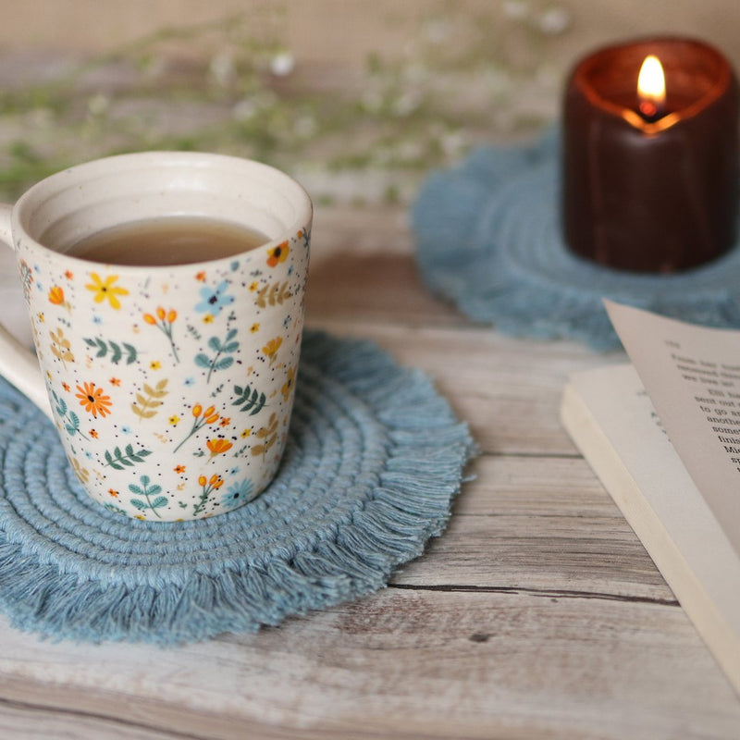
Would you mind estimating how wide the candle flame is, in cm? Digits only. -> 1.1
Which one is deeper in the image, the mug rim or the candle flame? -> candle flame
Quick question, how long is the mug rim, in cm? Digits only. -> 8.9
